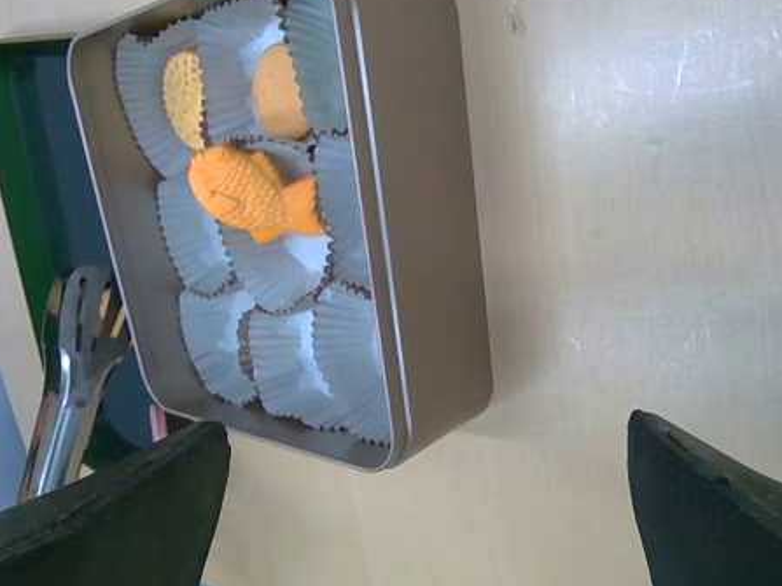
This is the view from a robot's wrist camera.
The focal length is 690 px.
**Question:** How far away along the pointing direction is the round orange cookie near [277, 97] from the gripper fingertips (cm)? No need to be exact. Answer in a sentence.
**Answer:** Depth-wise, along the approach, the round orange cookie near [277, 97] lies in front of the fingers by 19 cm.

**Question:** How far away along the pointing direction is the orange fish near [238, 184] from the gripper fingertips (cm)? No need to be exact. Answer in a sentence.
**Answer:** Depth-wise, along the approach, the orange fish near [238, 184] lies in front of the fingers by 16 cm.

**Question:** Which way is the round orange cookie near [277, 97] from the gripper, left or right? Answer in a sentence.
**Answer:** Relative to my fingers, the round orange cookie near [277, 97] is on my left.

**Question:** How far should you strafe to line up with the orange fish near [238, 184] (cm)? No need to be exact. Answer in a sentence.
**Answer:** The lateral move that lines the hand up with the orange fish near [238, 184] is 8 cm left.

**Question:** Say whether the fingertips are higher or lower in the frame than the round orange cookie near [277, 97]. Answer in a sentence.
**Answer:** In the frame, the fingertips appear lower than the round orange cookie near [277, 97].

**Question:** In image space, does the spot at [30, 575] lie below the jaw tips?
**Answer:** Yes.

